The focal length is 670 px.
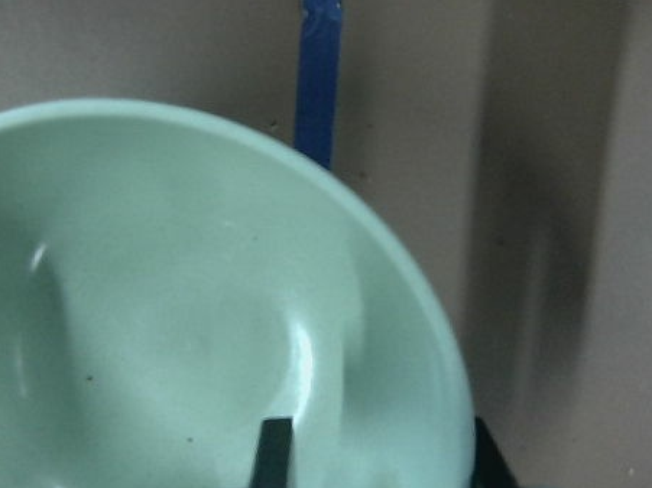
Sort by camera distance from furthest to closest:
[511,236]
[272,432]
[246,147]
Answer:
[511,236], [272,432], [246,147]

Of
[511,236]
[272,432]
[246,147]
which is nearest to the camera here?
[246,147]

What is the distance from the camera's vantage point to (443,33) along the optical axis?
163 mm

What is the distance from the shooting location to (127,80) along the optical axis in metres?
0.169

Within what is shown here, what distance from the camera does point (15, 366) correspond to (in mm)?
166

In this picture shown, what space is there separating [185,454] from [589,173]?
0.128m

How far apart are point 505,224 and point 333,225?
0.171ft

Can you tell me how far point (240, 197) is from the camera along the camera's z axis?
15.4cm

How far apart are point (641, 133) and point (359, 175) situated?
71 millimetres

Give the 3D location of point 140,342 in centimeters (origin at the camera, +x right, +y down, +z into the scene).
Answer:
(-4.9, 2.6, 17.8)

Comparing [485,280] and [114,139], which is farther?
[485,280]

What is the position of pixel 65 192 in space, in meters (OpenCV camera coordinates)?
(-0.057, -0.011, 0.147)

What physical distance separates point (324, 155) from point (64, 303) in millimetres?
76

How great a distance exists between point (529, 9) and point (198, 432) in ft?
0.452

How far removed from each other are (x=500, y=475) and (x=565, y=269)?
66mm

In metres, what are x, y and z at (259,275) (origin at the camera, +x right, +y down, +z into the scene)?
(-0.017, 0.008, 0.171)

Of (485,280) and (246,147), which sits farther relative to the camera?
(485,280)

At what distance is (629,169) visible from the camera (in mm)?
169

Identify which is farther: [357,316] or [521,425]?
[521,425]

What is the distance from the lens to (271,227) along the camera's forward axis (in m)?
0.160

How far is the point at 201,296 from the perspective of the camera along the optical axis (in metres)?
0.175

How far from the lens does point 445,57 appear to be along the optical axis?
16.4 centimetres

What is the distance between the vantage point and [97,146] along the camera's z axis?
5.07 inches
